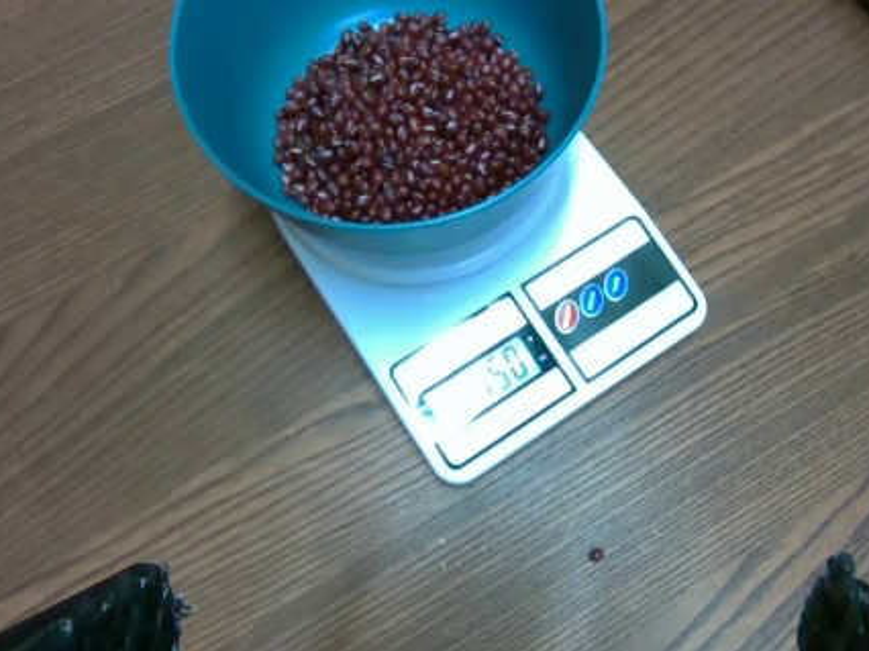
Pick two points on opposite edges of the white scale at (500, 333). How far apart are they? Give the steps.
True size ≈ 15.1 cm
Opposite edges: (363, 357), (626, 188)
Size in the image = sqrt((626 - 363)^2 + (357 - 188)^2) = 313 px
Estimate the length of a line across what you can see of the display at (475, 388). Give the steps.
True size ≈ 5.2 cm
Opposite edges: (434, 415), (530, 354)
Size in the image = sqrt((530 - 434)^2 + (415 - 354)^2) = 114 px
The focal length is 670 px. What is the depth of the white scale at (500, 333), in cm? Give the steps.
Distance = focal length * true size / size in the image = 670 * 15.1 / 313 = 32.3 cm
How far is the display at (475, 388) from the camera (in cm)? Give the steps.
Distance = focal length * true size / size in the image = 670 * 5.2 / 114 = 30.6 cm
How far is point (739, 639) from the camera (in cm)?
29.2
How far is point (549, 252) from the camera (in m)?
0.316
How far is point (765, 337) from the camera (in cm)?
32.9
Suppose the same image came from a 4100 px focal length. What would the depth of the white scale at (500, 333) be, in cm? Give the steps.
Distance = focal length * true size / size in the image = 4100 * 15.1 / 313 = 197.8 cm
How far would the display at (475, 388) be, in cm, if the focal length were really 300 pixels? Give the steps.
Distance = focal length * true size / size in the image = 300 * 5.2 / 114 = 13.7 cm
